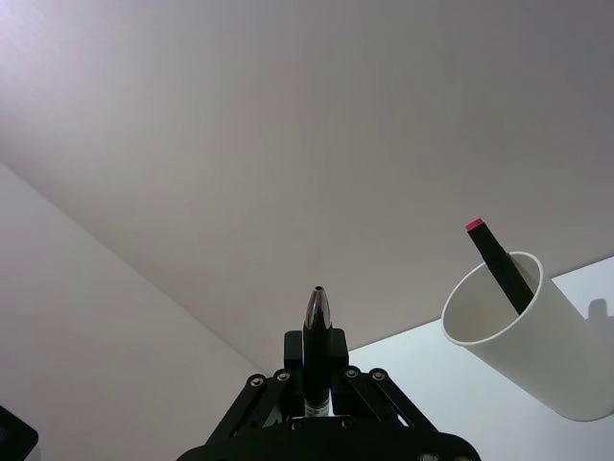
how far behind the cup at (522, 336), depth-wise, is the spot at pixel (601, 136)? [centimetres] Just the number.
6.8
For this image, determine the depth of the spot at pixel (603, 338). [centimetres] Just the number.
31.5
Estimate depth: the spot at pixel (544, 243). [centimetres] Just the number.
39.9
Compute the depth of the spot at pixel (29, 83) in camera coordinates. [centimetres] Just the number.
57.1
